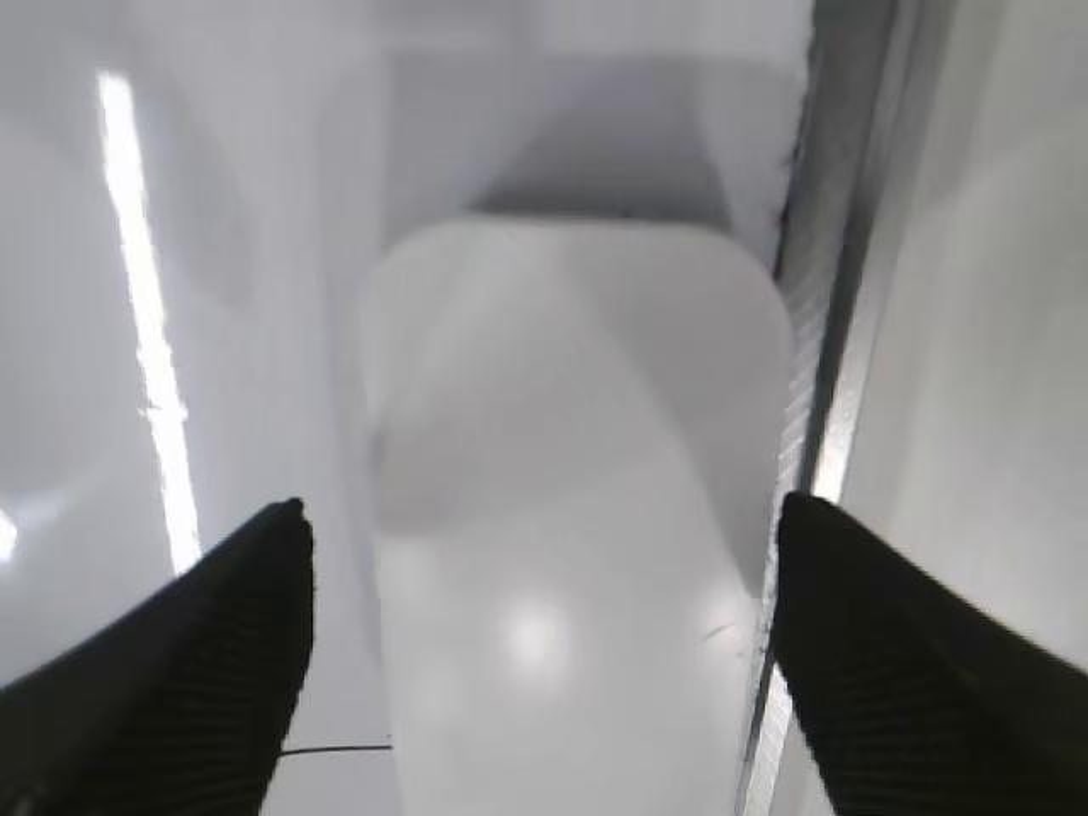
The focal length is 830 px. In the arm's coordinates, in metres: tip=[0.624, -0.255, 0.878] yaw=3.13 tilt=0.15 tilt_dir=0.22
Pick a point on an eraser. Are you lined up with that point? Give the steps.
Eraser: pixel (561, 376)
Where the gripper would land: (543, 532)
Gap right in the image ≈ 0.003 m
Gap up in the image ≈ 0.025 m
Image right, in the arm's axes = (cos(yaw), sin(yaw)) = (cos(3.13), sin(3.13)) = (-1.000, 0.012)
Image up, in the arm's axes = (-sin(yaw), cos(yaw)) = (-0.012, -1.000)
Move = gap right × image right + gap up × image up = 0.003 × (-1.000, 0.012) + 0.025 × (-0.012, -1.000) = (-0.003, -0.025) m
Goal = tip + move = (0.624, -0.255) + (-0.003, -0.025) = (0.621, -0.280) m
Length of the move = √((-0.003)² + (-0.025)²) = 0.025 m
Lined up (within 0.02 m)? 0.025 ≥ 0.02, so no
